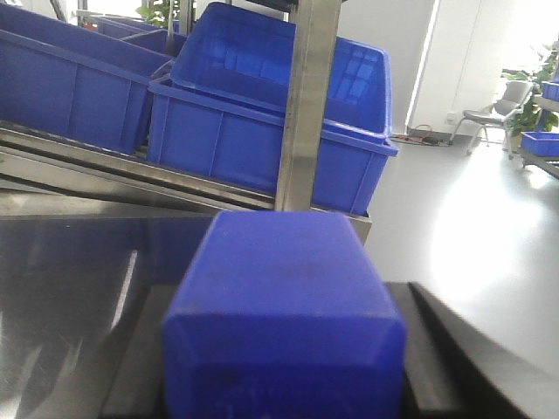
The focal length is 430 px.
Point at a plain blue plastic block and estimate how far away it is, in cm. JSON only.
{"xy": [284, 327], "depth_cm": 7.2}
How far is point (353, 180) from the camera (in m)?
0.854
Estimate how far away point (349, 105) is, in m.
1.127
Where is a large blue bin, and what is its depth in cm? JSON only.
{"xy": [238, 52], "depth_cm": 106.5}
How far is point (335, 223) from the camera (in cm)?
11.2
